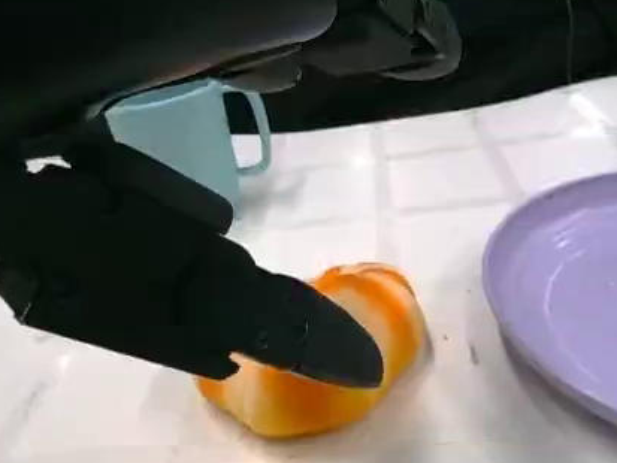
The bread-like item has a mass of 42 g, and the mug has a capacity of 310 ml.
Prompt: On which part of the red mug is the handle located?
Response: The mug is light blue rather than red, and its handle is on its right side.

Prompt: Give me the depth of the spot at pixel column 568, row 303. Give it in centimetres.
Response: Its depth is about 28.0 centimeters.

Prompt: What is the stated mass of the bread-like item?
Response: 42 g

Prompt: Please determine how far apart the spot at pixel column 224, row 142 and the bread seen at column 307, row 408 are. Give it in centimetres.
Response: Close to 21.5 centimeters.

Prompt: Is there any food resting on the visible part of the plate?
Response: No, the visible part of the plate is empty.

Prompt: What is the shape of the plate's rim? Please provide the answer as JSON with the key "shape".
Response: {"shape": "round"}

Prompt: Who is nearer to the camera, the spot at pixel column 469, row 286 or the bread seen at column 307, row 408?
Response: The bread seen at column 307, row 408, I think.

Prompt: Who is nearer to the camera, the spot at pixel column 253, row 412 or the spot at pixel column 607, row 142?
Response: The spot at pixel column 253, row 412 is in front.

